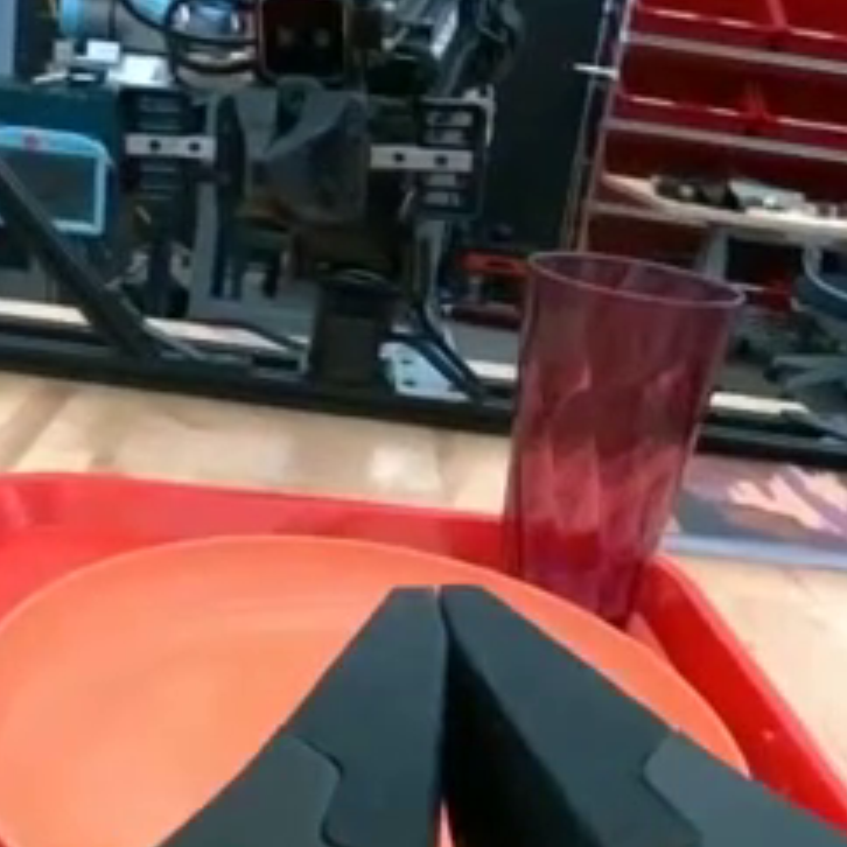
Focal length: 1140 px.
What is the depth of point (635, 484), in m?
0.453
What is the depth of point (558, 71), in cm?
381.8
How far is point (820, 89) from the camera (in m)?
3.651
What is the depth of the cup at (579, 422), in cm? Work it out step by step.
Actual size: about 7.2 cm
Edge pixels: (515, 401), (687, 459)
Apparent size = sqrt((687 - 515)^2 + (459 - 401)^2) = 182 px
Distance from the camera = focal length * actual size / apparent size = 1140 * 7.2 / 182 = 45.1 cm
